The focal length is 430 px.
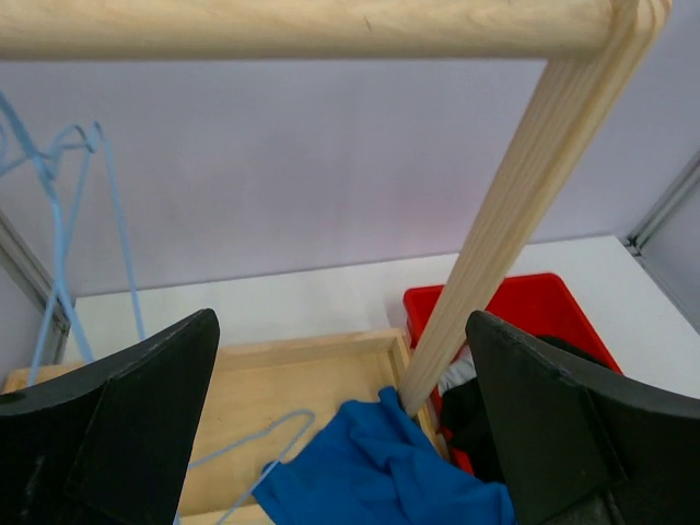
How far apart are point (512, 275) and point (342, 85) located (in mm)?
515

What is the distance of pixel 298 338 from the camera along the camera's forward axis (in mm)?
716

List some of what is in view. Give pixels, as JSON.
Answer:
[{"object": "light blue wire hanger", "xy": [251, 439]}]

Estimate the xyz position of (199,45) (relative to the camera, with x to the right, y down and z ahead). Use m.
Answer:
(-0.061, -0.089, 0.169)

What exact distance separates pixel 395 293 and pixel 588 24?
62.5 cm

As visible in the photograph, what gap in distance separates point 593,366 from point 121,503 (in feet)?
0.343

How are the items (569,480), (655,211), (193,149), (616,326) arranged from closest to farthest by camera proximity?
(569,480)
(193,149)
(616,326)
(655,211)

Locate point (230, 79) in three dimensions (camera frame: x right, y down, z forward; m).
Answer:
(-0.145, -0.224, 0.508)

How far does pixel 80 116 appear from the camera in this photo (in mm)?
503

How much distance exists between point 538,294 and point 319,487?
508 millimetres

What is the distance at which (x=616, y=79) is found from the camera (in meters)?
0.205

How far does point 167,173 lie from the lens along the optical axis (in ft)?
1.931

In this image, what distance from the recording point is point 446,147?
0.661 metres

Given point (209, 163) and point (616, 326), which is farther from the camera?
point (616, 326)

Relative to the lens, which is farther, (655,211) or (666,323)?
(655,211)

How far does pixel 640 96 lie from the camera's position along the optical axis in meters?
0.670

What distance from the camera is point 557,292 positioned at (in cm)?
74.4

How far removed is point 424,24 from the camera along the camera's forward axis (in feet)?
0.588
